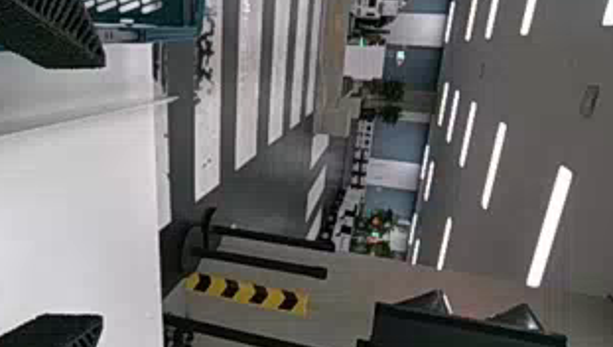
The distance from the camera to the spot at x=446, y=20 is 14.1 m.
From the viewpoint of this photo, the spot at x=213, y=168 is 2.9 m away.
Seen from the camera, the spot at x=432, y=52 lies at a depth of 14.4 m.
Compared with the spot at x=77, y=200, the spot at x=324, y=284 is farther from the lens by 2.3 m.
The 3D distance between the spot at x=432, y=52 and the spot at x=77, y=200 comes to 15.1 m.
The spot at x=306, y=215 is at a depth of 7.1 m.
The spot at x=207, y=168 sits 2.8 m from the camera.
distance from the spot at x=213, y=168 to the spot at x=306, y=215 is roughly 4.3 m
